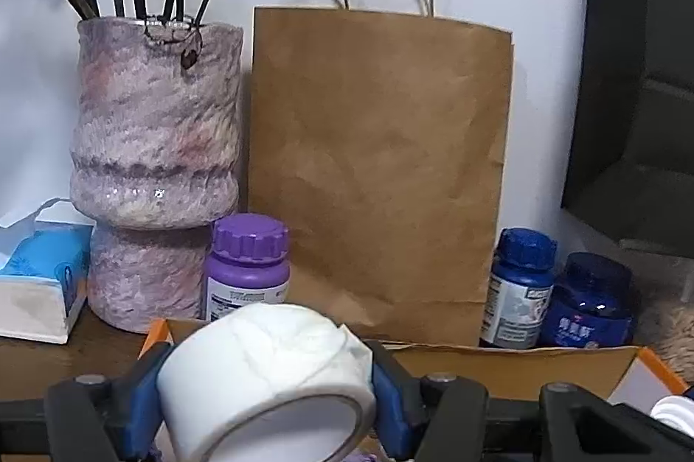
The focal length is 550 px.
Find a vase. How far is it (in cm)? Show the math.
Pixel: (155, 148)
Opposite edges: (153, 229), (159, 23)
Apparent size = sqrt((159 - 153)**2 + (229 - 23)**2) = 206 px
True size ~ 14.1 cm
Depth = focal length * true size / apparent size = 550 * 14.1 / 206 = 37.6 cm
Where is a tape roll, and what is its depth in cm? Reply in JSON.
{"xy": [265, 394], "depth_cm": 10.6}
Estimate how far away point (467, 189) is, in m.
0.397
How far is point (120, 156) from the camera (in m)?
0.365
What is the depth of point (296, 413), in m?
0.117
